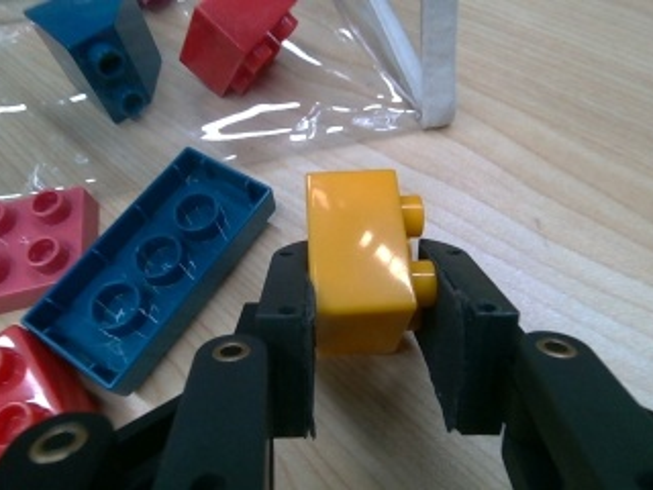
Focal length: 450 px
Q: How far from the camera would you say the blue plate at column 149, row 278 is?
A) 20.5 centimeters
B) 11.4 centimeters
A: B
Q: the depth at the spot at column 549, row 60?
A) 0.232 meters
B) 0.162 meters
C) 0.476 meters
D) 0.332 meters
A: B
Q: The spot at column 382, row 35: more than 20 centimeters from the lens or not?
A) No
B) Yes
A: A
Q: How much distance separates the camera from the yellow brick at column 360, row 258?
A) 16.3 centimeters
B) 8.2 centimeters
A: B
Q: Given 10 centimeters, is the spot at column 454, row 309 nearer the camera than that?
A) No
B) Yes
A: B
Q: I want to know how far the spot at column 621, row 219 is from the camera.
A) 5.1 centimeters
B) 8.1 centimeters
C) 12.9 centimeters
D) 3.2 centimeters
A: C
